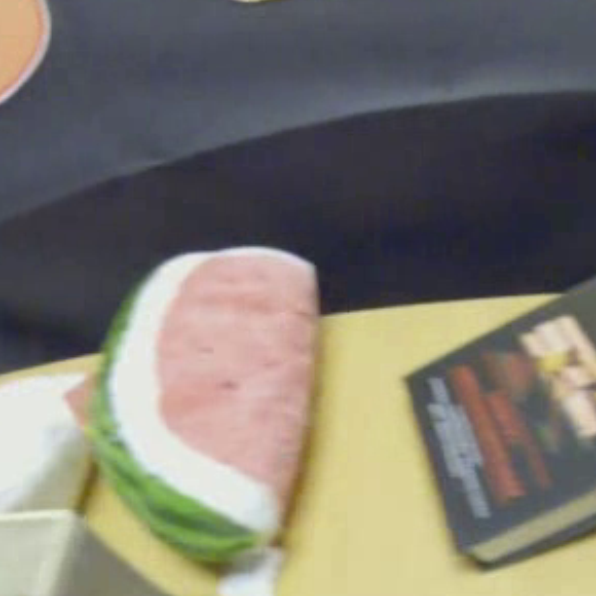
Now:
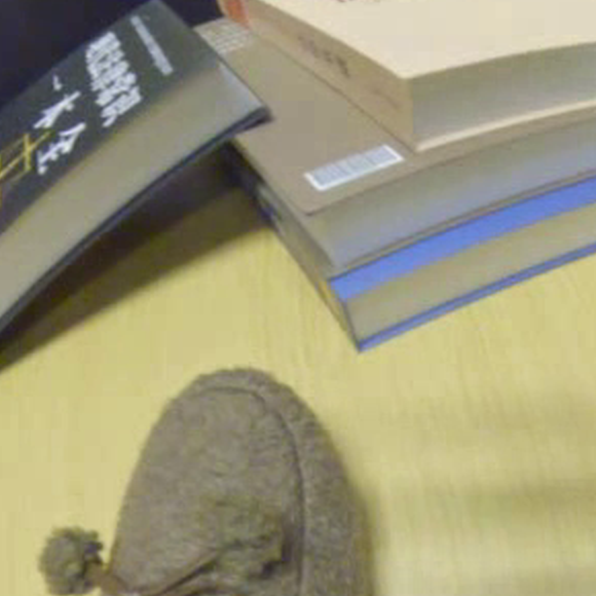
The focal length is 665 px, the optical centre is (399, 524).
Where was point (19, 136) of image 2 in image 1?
out of view
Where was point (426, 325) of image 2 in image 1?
out of view
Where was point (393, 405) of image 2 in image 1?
out of view
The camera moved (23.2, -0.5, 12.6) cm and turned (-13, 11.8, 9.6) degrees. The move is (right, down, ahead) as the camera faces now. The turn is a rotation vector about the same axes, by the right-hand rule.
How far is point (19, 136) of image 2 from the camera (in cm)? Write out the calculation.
In image 1: out of view, so can't triangulate
Depth by eye ≈ 23.6 cm
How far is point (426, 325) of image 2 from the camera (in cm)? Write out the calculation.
In image 1: out of view, so can't triangulate
Depth by eye ≈ 27.0 cm
